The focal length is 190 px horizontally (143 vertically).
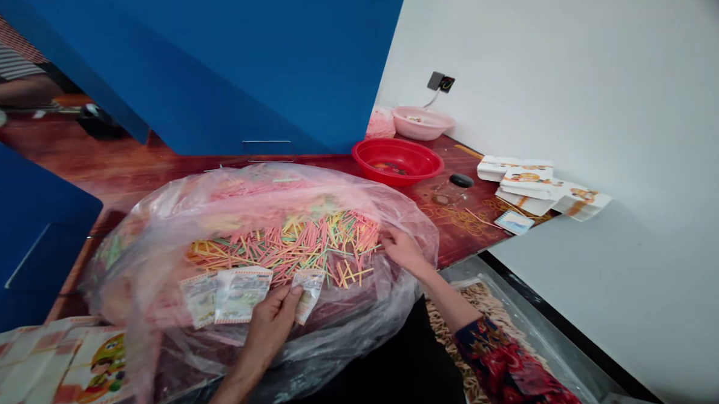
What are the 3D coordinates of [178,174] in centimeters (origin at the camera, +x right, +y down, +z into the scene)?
(-53.8, -10.7, 56.5)

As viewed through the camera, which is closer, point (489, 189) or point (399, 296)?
point (399, 296)

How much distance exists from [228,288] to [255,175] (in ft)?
1.091

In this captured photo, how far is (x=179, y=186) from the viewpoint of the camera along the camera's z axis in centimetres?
40.6

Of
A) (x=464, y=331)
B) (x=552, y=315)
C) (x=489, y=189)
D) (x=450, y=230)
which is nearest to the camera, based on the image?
(x=464, y=331)

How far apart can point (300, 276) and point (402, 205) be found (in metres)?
0.280

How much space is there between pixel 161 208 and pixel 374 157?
61.7 cm

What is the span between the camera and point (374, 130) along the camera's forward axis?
78.1 centimetres

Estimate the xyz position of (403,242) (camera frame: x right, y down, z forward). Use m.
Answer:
(0.084, 0.105, 0.360)

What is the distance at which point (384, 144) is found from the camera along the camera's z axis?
2.324ft

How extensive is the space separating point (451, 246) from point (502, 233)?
19.9 centimetres

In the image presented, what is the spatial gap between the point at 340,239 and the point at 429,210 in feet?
1.012

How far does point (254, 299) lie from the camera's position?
1.048 ft

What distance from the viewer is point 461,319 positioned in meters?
0.269

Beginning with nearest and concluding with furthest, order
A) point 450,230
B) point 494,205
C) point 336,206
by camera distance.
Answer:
point 336,206 < point 450,230 < point 494,205

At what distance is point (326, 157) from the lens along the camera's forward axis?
72.0 centimetres

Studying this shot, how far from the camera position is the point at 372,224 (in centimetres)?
46.6

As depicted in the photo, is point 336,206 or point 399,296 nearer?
point 399,296

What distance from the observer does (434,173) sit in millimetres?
609

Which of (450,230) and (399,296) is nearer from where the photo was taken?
(399,296)

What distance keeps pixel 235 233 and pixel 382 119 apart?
30.11 inches

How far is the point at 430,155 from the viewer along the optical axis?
0.684 metres

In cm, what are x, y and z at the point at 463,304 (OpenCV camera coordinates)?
(15.8, 20.7, 27.7)
